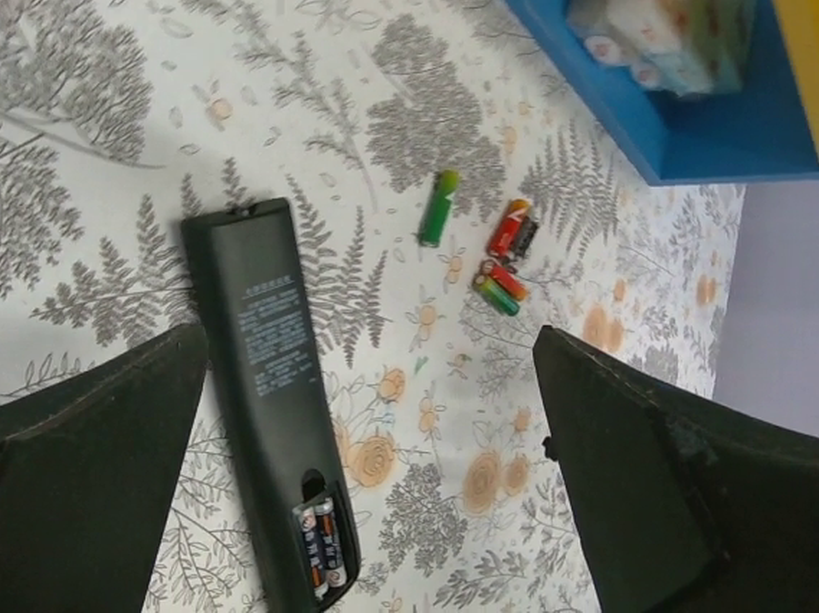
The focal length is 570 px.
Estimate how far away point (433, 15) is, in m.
0.300
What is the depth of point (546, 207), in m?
0.393
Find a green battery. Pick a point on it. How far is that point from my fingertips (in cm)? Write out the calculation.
Where the fingertips would meet: pixel (370, 341), depth ≈ 14.9 cm
Green battery: pixel (446, 184), depth ≈ 30.5 cm
Forward = object depth - fingertip depth = 30.5 - 14.9 = 15.6 cm
Right of the fingertips ≈ 4.0 cm
Down from the fingertips ≈ -6.5 cm
Total distance = √(forward² + right² + down²) = √(15.6² + 4.0² + (-6.5)²) = 17.4 cm
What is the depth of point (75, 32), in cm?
18.1
